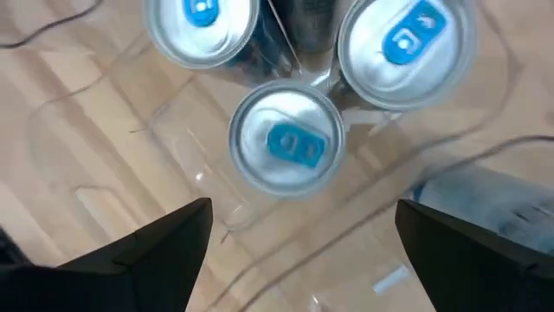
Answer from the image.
Please compare point [248, 153] and point [85, 74] and say which is nearer to the camera. Reply in plain English.

Of point [248, 153] and point [85, 74], the one in front from the camera's view is point [248, 153].

What's the straight distance from point [248, 153] over to point [444, 277]? Reply in plain English.

The distance of point [248, 153] from point [444, 277] is about 4.1 inches.

Give me the range from the camera to point [166, 282]. Reply in plain English.

From where the picture was taken, point [166, 282] is about 2.9 inches away.

Camera-to-point [63, 117] range? Reply in plain English.

The range from the camera to point [63, 117] is 11.3 inches.

Point [63, 117] is how far from point [166, 282]? Reply in plain English.

Going straight from point [166, 282] to point [63, 117] covers 11.8 inches.

Give me the range from the camera to point [444, 277]. Reply in plain English.

The z-distance from the camera to point [444, 277] is 3.1 inches.

